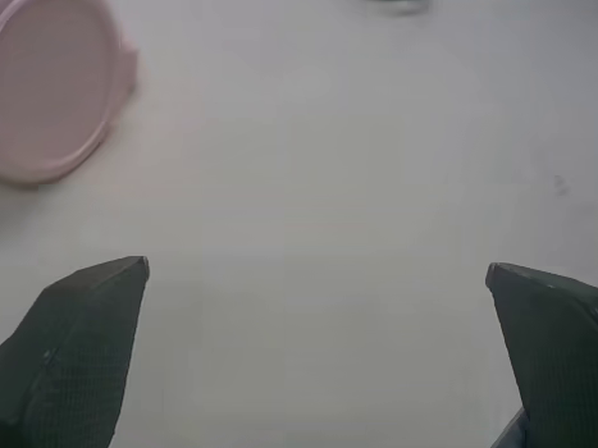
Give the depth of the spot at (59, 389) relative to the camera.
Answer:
Roughly 62 mm.
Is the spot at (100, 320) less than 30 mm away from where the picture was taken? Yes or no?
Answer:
No.
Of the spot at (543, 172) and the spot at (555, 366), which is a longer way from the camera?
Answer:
The spot at (543, 172).
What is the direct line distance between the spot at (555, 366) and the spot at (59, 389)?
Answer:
Roughly 71 mm.
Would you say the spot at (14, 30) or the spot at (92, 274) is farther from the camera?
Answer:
The spot at (14, 30).
